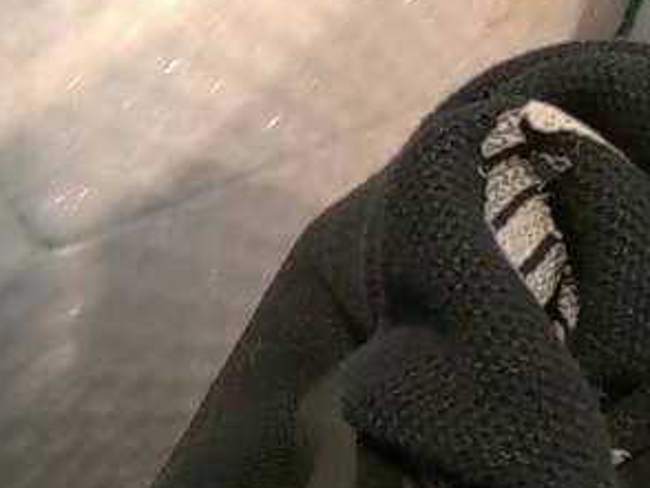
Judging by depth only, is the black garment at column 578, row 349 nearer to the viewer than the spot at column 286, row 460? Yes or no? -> Yes
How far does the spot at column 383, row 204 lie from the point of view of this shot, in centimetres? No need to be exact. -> Approx. 7 cm
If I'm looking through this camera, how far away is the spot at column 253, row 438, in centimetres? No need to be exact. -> Approx. 11 cm
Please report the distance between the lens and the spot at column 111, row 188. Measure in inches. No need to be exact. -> Approx. 6 in
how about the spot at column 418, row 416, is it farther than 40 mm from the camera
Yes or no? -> Yes
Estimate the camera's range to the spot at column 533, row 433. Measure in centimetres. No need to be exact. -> Approx. 6 cm
